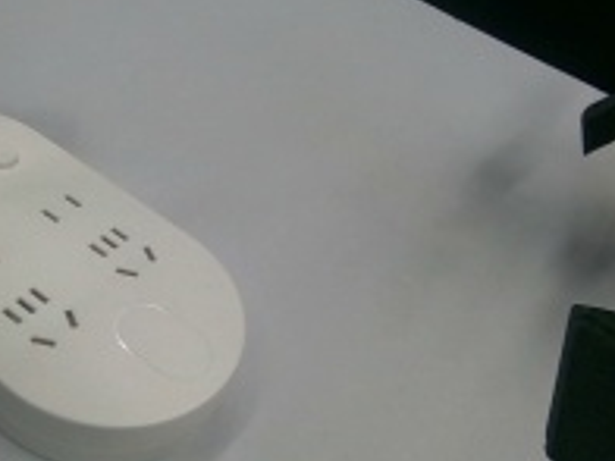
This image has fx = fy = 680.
Camera-to-spot at pixel (x=293, y=359) range?
0.283 metres.
Point to a larger round white button. Not visible? Then just say missing.
(x=155, y=340)
If I'm looking through this camera, how far away is the spot at pixel (x=594, y=186)?
0.476 metres.
